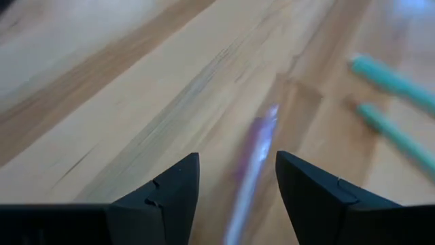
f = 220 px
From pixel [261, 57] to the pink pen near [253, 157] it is 3.5 in.
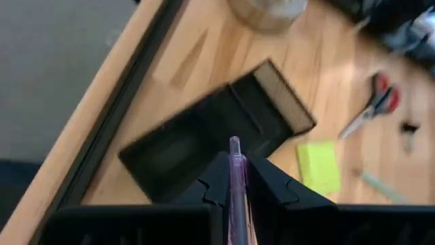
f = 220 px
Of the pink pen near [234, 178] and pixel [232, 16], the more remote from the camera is pixel [232, 16].
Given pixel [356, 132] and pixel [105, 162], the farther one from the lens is pixel [356, 132].
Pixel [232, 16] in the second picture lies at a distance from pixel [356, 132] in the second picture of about 11.0 in.
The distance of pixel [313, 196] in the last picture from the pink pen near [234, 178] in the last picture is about 1.5 in.
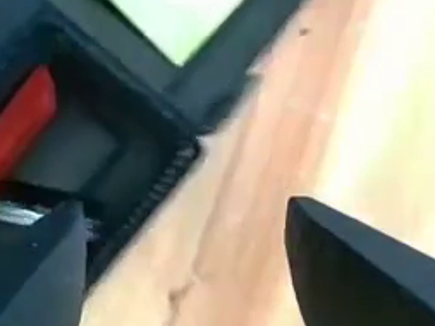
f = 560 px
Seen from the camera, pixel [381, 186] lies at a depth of 7.9 in.
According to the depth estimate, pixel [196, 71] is 7.0 in from the camera.
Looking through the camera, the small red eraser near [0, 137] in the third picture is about 6.1 in away.
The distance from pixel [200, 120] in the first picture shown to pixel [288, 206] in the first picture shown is 3.0 in.
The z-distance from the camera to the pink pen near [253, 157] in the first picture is 5.3 in.
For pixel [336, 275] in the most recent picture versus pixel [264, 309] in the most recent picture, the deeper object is pixel [264, 309] in the most recent picture.
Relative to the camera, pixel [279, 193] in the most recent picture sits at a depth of 7.6 in.
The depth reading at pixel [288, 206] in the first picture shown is 3.6 in.
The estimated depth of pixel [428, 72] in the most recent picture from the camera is 8.1 in.
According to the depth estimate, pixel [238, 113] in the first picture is 5.9 in from the camera.
